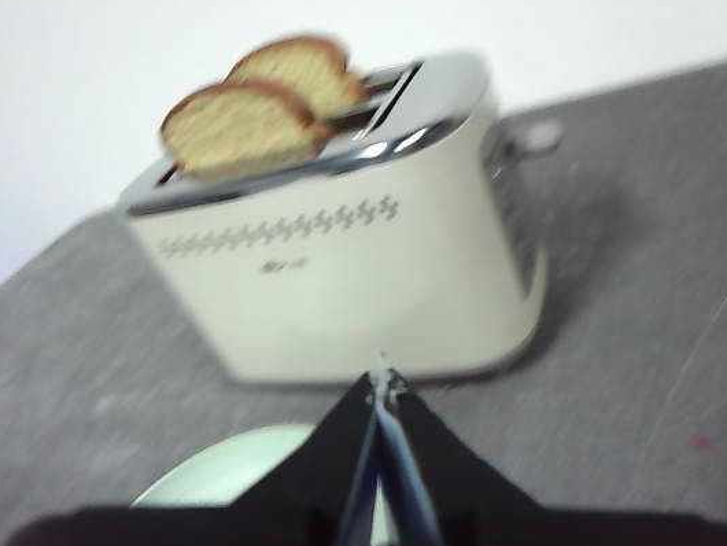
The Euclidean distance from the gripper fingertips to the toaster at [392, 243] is 8.3 inches.
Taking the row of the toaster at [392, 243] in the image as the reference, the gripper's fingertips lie below it.
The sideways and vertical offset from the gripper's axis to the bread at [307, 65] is 1.9 inches to the left and 2.0 inches up.
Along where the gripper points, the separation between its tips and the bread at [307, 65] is 12.2 inches.
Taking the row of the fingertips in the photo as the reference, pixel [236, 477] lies below it.
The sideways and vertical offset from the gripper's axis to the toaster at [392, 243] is 0.3 inches to the right and 1.5 inches down.
